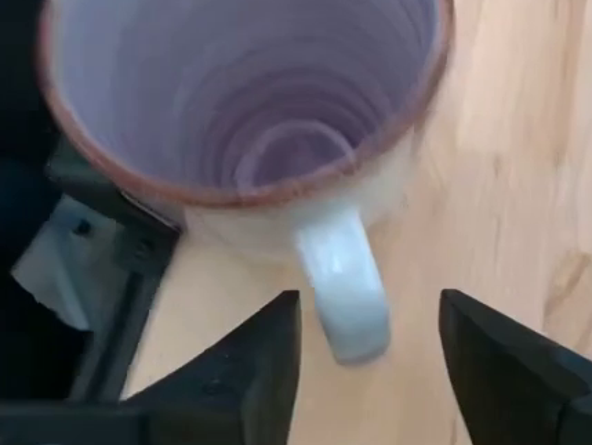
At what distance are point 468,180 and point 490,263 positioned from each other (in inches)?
1.37

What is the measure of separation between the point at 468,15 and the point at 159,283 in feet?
0.584

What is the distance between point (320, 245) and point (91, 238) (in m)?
0.131

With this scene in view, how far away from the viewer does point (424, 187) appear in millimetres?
178

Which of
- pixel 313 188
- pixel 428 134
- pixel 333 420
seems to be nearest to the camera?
pixel 313 188

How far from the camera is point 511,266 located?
0.541ft

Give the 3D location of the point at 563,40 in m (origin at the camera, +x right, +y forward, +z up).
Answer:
(0.119, 0.190, 0.081)

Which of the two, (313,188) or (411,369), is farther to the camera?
(411,369)

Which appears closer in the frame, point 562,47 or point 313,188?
point 313,188

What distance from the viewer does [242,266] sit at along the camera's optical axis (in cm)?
17.7

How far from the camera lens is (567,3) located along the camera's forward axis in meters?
0.195

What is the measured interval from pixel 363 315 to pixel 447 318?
23 mm

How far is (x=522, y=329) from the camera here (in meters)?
0.079

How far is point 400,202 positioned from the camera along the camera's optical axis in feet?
0.580

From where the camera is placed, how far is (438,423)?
0.153 metres

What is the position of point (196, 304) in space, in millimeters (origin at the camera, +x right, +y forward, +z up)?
(-38, 175, -32)

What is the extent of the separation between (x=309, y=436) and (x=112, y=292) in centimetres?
9.2

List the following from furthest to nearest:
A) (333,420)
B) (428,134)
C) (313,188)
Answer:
(428,134) > (333,420) > (313,188)

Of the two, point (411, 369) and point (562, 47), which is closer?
point (411, 369)

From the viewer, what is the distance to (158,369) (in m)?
0.170

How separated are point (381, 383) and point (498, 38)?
157 millimetres

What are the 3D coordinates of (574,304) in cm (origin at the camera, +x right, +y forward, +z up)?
(10.5, 15.8, -3.1)

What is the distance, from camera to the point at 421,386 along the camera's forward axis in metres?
0.157
